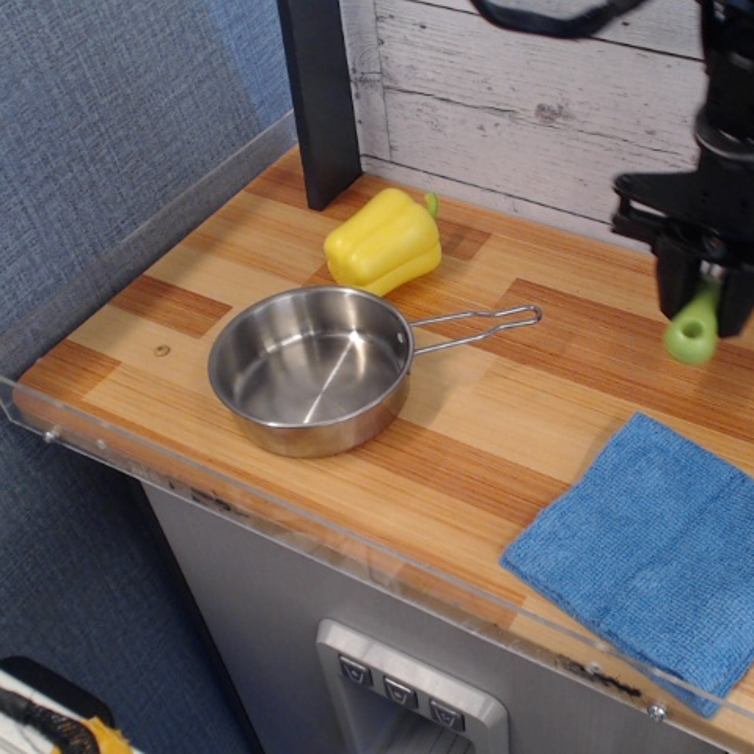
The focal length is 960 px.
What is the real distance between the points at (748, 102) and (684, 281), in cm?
10.5
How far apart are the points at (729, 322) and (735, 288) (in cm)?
2.4
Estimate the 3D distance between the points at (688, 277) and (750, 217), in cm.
6.0
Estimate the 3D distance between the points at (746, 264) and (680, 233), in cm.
3.2
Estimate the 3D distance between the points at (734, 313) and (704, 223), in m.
0.050
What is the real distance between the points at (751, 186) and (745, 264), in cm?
4.3
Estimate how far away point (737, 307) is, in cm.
42.9
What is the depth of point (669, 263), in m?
0.428
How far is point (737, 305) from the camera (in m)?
0.429
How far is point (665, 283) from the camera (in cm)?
43.9
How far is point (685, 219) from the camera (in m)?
0.409
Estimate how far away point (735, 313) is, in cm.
43.3
